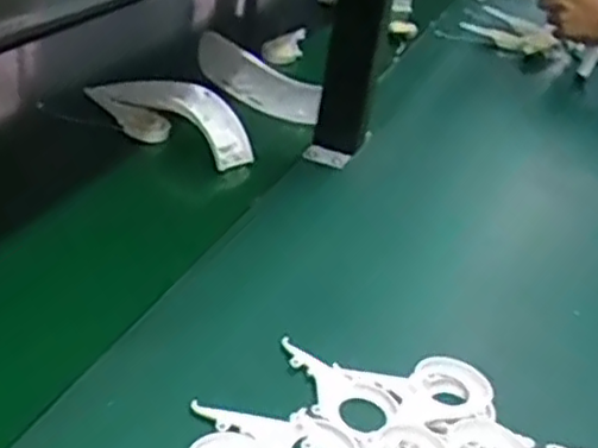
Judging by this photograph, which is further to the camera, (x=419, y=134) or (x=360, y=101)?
(x=419, y=134)

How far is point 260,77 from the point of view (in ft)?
3.002

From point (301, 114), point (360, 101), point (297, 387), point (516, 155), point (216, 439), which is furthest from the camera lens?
point (516, 155)

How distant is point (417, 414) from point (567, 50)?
1.034 metres

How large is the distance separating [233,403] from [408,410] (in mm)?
102

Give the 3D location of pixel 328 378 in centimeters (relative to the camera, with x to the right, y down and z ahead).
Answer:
(1.8, 9.3, 48.9)

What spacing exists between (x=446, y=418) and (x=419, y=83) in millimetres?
747

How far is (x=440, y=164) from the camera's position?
121.6 cm

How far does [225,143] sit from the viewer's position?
75.8 centimetres

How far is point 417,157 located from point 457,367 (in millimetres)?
780

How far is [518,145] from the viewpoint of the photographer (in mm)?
1048

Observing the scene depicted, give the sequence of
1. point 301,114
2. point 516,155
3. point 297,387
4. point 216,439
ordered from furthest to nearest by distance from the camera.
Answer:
1. point 516,155
2. point 301,114
3. point 297,387
4. point 216,439

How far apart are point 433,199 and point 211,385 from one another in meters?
0.839

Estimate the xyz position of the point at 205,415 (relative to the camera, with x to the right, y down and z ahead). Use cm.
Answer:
(-5.2, 10.6, 44.6)

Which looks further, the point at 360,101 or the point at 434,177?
the point at 434,177

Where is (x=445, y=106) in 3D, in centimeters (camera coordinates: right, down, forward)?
(20.2, -16.3, 112.9)

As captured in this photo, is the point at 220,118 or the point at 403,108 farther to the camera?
the point at 403,108

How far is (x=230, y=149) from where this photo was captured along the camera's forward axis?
76.1 cm

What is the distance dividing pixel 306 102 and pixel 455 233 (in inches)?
18.57

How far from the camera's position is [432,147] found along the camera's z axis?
1210 mm

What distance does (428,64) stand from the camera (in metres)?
1.106

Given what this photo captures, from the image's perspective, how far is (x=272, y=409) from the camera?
464 millimetres

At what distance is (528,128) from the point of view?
40.47 inches
